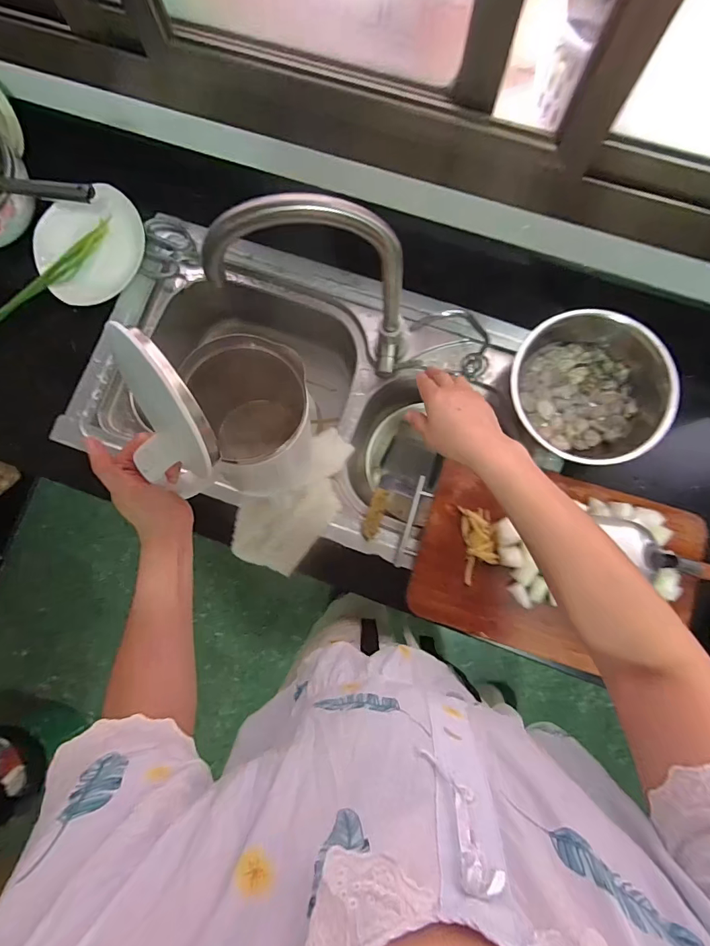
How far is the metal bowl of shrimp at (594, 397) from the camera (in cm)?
65.2
